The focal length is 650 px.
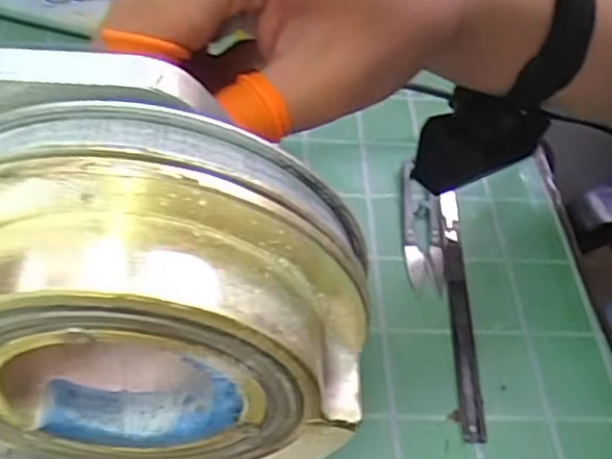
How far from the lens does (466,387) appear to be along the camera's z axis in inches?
12.92

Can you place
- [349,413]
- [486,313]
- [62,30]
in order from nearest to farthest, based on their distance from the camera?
[349,413] < [486,313] < [62,30]

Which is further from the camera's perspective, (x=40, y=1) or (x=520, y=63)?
(x=40, y=1)

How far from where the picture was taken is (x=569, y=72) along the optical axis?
0.931 ft

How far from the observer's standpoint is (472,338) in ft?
1.14

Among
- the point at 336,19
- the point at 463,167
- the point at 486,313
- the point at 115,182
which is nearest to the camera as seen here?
the point at 115,182

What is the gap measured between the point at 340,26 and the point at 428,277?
207 mm

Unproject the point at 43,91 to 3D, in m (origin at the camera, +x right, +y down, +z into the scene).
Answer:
(-0.057, -0.030, 0.140)

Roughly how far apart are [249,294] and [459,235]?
271 millimetres

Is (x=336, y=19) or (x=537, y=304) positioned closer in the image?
(x=336, y=19)

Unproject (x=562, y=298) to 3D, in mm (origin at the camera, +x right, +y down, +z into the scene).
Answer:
(142, 38, 367)

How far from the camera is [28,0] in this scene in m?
0.51

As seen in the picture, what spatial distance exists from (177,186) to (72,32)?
41.8cm

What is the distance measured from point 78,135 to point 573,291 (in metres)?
0.31

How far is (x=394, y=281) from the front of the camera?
37.2 centimetres

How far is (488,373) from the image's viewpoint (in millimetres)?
335

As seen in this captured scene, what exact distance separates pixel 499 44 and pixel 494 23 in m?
0.01

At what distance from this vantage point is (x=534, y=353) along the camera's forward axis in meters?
0.34

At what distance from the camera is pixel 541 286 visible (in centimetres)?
37.2

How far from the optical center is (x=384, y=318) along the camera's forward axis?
35.8 cm

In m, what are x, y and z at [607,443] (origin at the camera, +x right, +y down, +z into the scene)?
(0.143, 0.101, 0.316)

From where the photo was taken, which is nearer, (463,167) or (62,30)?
(463,167)

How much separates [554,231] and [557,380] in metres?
0.10
